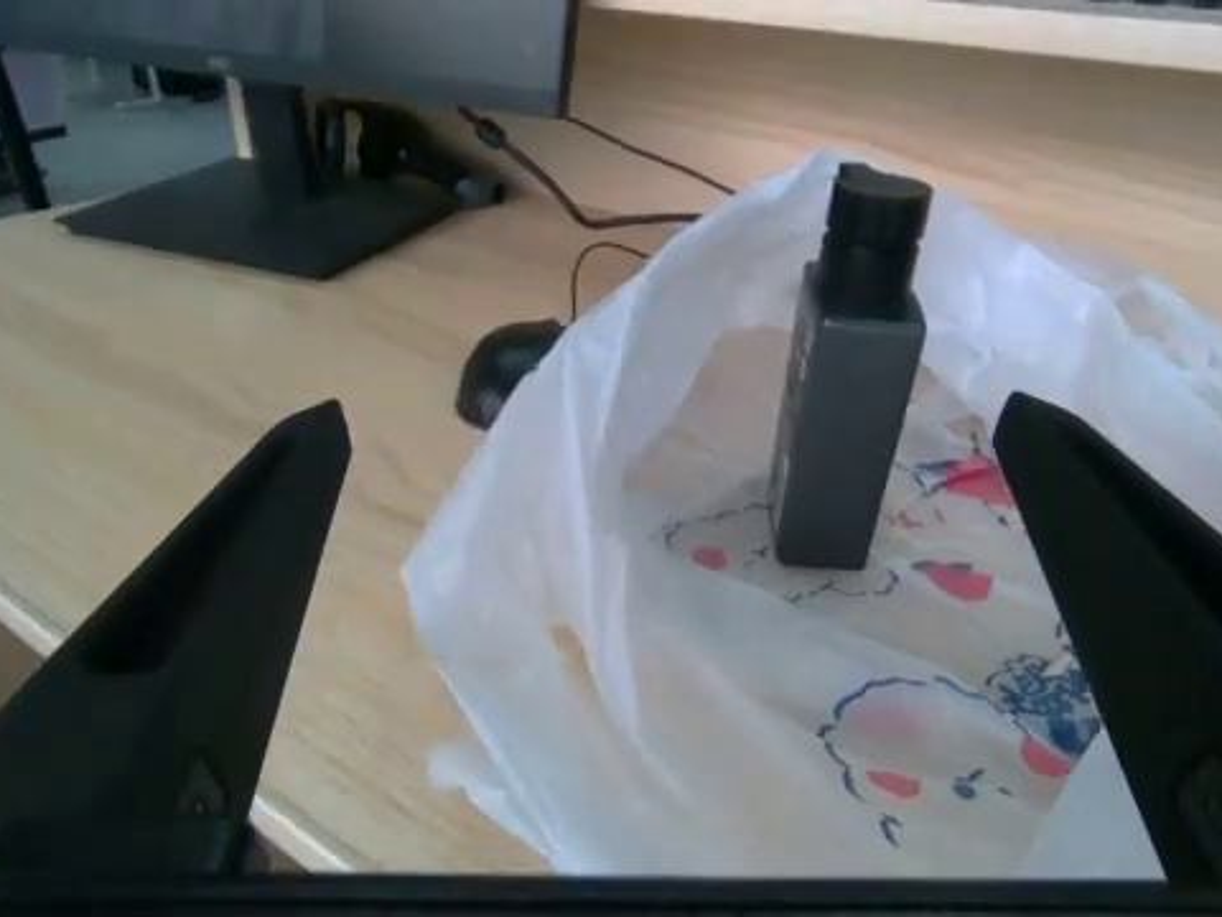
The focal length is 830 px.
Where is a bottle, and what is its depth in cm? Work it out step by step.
Position in the image: (849, 383)
Opposite edges: (819, 566), (885, 174)
Size in pixels = sqrt((885 - 819)^2 + (566 - 174)^2) = 398 px
Physical size ≈ 13.8 cm
Distance = focal length * physical size / size in pixels = 830 * 13.8 / 398 = 28.8 cm
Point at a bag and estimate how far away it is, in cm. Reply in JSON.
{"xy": [622, 666], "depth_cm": 21.3}
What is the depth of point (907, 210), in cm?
25.2
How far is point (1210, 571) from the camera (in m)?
0.09
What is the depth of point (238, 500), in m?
0.10
